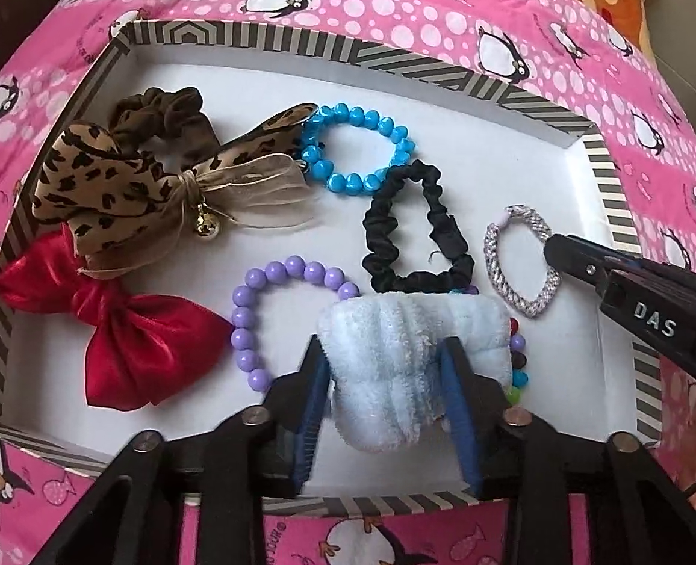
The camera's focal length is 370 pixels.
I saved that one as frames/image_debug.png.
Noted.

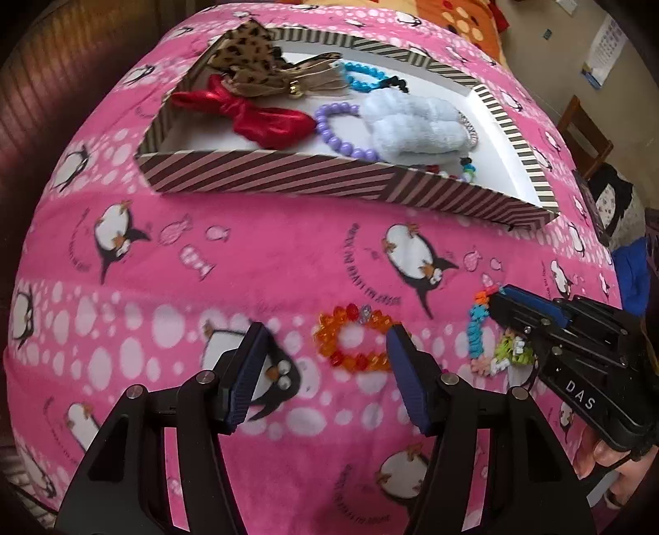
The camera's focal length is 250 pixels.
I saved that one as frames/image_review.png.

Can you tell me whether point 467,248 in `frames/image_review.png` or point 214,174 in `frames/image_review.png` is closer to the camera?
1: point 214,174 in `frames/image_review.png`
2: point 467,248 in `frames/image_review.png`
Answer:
1
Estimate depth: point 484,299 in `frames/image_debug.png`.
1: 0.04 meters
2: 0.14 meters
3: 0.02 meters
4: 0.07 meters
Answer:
2
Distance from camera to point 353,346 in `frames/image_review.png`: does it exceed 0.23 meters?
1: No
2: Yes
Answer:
1
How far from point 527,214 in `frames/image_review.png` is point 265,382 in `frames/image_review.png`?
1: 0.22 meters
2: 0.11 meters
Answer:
1
